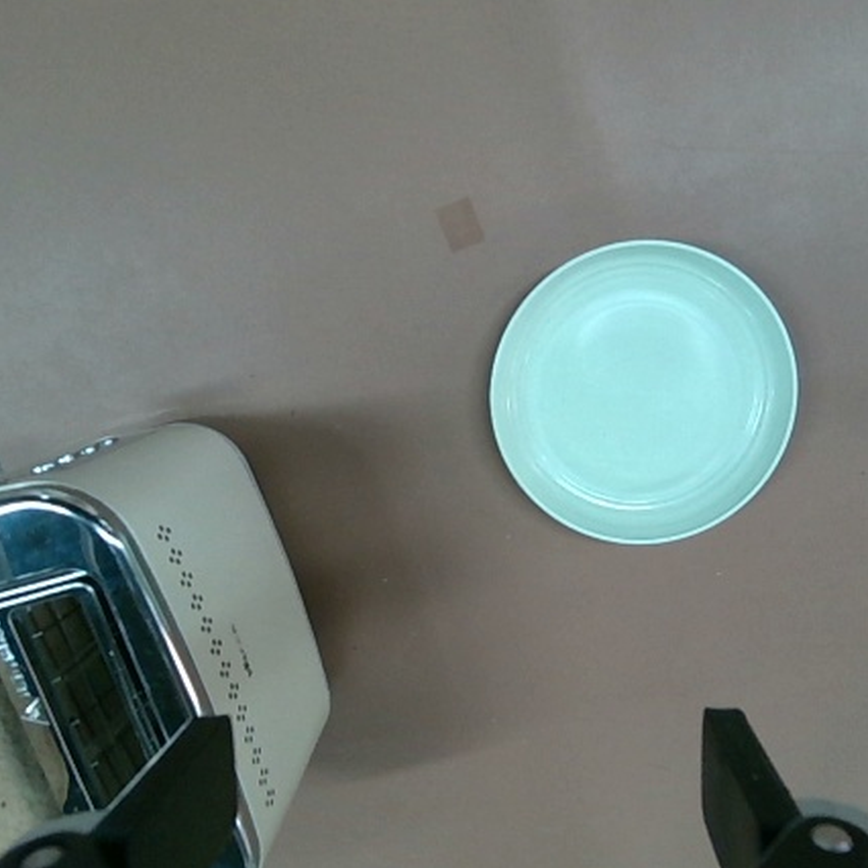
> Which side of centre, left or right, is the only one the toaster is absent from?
right
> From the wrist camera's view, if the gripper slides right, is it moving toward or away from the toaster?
away from
